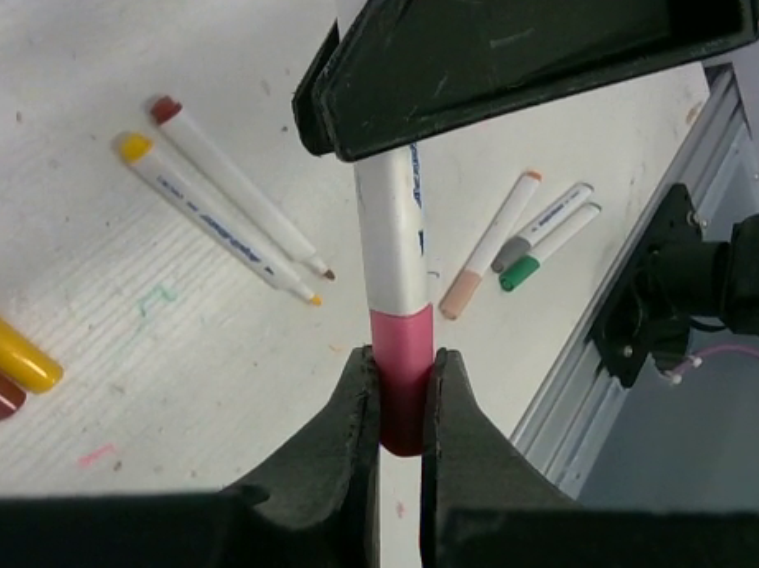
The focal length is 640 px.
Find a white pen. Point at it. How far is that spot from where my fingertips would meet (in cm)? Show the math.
Where the fingertips would meet: at (422, 356), depth ≈ 14.8 cm
White pen: at (142, 155), depth ≈ 24.5 cm
Ahead = object depth - fingertip depth = 24.5 - 14.8 = 9.7 cm
Right of the fingertips ≈ -11.3 cm
Down from the fingertips ≈ -6.1 cm
Straight-line distance = sqrt(ahead^2 + right^2 + down^2) = sqrt(9.7^2 + (-11.3)^2 + (-6.1)^2) = 16.1 cm
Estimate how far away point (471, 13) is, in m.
0.108
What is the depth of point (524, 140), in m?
0.440
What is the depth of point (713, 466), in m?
0.665
